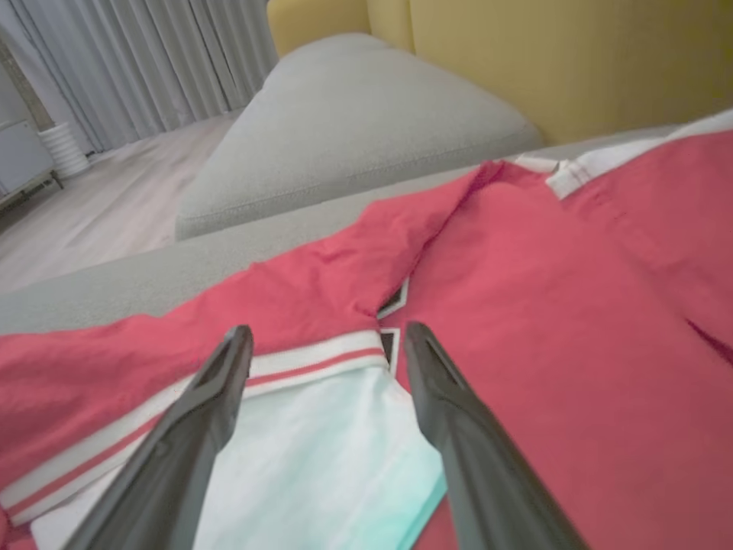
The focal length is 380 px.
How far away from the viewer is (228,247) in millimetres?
310

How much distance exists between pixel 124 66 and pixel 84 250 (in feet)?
8.044

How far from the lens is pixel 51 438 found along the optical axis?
0.429ft

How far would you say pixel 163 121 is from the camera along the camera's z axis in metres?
3.280

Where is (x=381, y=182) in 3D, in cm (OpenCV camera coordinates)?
(1.9, -12.4, 53.1)

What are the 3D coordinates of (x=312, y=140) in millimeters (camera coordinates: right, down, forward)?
(-84, -204, 588)

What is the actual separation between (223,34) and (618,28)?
3.377m

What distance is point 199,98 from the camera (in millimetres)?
3230

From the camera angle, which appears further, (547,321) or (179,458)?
(547,321)

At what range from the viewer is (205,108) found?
128.87 inches

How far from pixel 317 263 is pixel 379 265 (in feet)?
0.121

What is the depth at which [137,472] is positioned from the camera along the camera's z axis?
0.191 feet

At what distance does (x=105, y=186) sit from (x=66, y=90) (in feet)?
5.360

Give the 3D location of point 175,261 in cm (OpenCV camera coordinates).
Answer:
(-16.4, -1.2, 30.9)

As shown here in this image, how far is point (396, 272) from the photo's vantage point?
0.624 feet

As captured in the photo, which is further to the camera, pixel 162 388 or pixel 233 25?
pixel 233 25

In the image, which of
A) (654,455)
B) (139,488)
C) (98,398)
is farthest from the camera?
(98,398)

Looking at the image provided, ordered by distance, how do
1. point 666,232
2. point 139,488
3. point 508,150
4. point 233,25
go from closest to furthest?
point 139,488 < point 666,232 < point 508,150 < point 233,25

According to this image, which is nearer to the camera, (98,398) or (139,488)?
(139,488)

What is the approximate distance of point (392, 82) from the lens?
0.806 meters

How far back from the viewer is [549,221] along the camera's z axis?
19.8 centimetres

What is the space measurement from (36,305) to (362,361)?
0.329 meters
